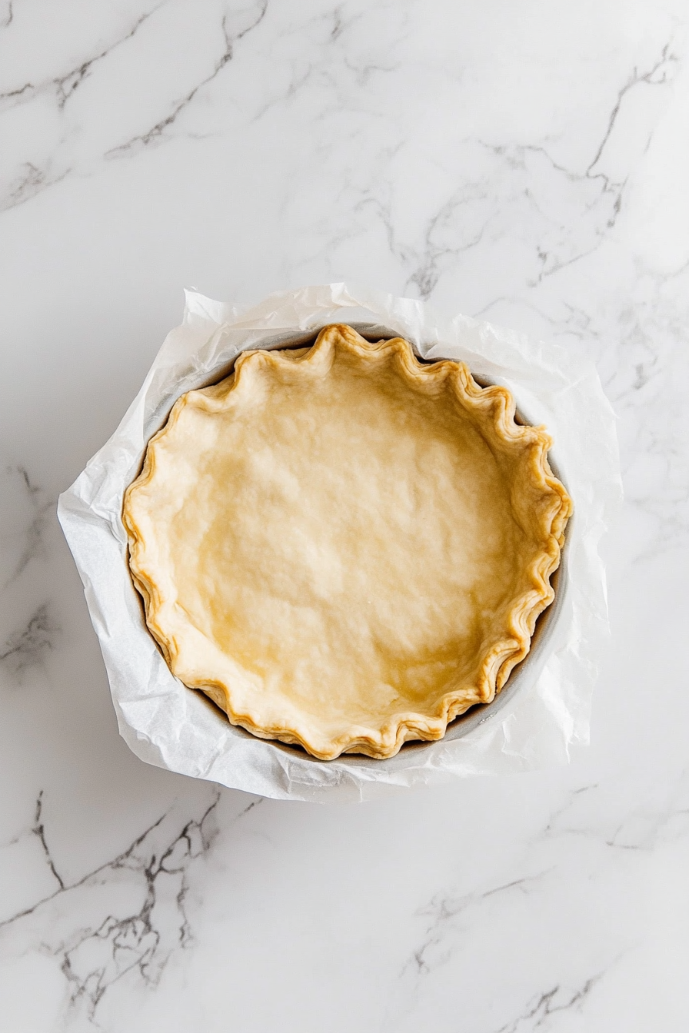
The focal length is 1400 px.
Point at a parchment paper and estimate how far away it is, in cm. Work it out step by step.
Pixel: (277, 766)
Opposite edges: (91, 609), (620, 494)
Span in the image = √((620 - 91)² + (609 - 494)²) = 541 px
Physical span ≈ 29.6 cm
Distance = focal length · physical span / span in the image = 1400 · 29.6 / 541 = 76.6 cm
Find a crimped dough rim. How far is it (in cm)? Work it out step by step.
Pixel: (517, 616)
Opposite edges: (213, 699), (541, 426)
Span in the image = √((541 - 213)² + (699 - 426)²) = 427 px
Physical span ≈ 22.6 cm
Distance = focal length · physical span / span in the image = 1400 · 22.6 / 427 = 74.1 cm
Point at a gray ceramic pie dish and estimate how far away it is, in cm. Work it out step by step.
Pixel: (517, 675)
Opposite edges: (349, 324), (467, 733)
Span in the image = √((467 - 349)² + (733 - 324)²) = 426 px
Physical span ≈ 22.8 cm
Distance = focal length · physical span / span in the image = 1400 · 22.8 / 426 = 74.9 cm
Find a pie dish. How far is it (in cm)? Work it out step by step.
Pixel: (346, 541)
Opposite edges: (129, 560), (566, 519)
Span in the image = √((566 - 129)² + (560 - 519)²) = 439 px
Physical span ≈ 23.9 cm
Distance = focal length · physical span / span in the image = 1400 · 23.9 / 439 = 76.2 cm
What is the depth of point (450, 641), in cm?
76.4
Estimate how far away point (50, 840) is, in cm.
84.6
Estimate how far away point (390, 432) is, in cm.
77.8
